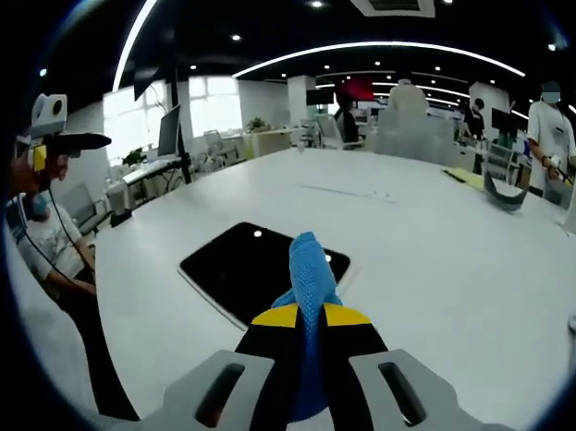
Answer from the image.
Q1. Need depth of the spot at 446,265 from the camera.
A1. 21.0 centimetres

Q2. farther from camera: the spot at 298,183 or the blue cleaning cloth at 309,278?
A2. the spot at 298,183

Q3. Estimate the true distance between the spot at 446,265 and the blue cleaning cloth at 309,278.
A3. 24.1 centimetres

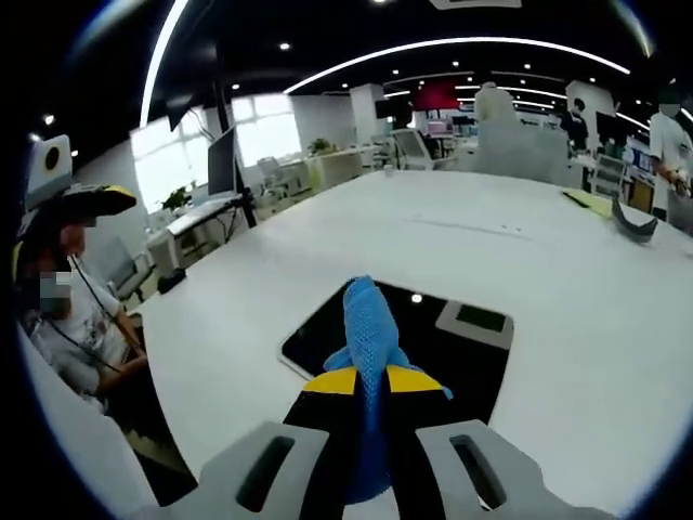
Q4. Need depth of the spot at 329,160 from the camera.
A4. 360.1 centimetres

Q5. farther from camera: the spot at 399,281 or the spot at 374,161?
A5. the spot at 374,161

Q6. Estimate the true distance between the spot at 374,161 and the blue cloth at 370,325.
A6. 511.7 centimetres

